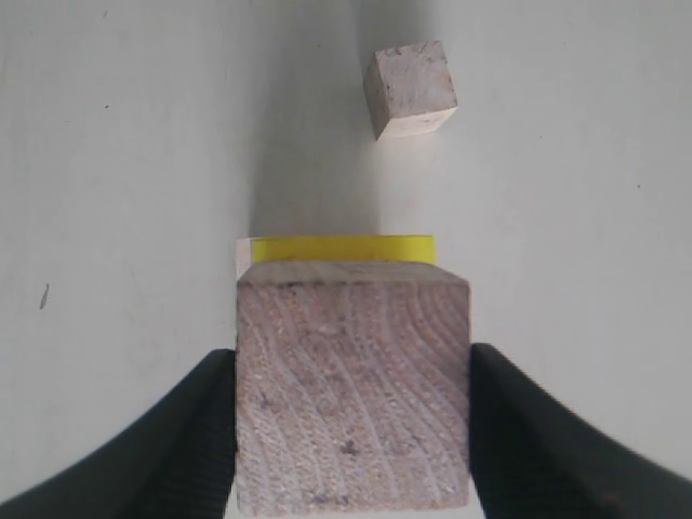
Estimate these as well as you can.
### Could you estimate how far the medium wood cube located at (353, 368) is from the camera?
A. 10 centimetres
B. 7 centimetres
A. 10 centimetres

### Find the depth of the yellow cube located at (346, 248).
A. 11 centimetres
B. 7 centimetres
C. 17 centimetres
C. 17 centimetres

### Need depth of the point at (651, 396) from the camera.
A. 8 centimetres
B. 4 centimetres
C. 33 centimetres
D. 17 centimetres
C. 33 centimetres

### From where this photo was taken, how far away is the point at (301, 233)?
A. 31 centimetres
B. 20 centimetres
A. 31 centimetres

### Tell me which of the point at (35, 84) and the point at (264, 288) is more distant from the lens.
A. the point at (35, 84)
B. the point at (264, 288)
A. the point at (35, 84)

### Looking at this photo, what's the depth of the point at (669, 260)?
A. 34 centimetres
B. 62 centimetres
A. 34 centimetres

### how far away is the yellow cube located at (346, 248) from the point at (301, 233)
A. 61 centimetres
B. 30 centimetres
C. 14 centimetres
C. 14 centimetres

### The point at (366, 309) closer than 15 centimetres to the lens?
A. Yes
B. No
A. Yes

